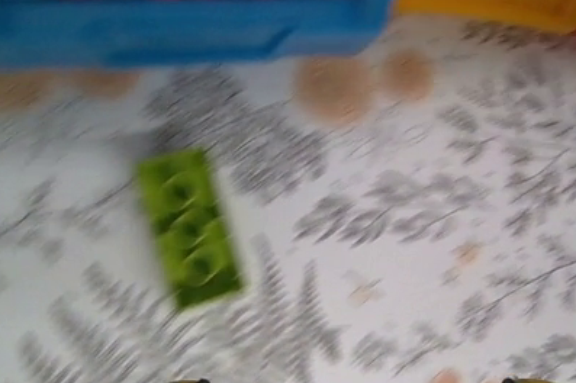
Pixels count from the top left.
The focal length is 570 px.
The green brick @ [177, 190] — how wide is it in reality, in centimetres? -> It measures about 2.8 centimetres.
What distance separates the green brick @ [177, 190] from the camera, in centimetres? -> I'd say 23.5 centimetres.
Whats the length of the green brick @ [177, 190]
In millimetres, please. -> Estimated 62 millimetres.
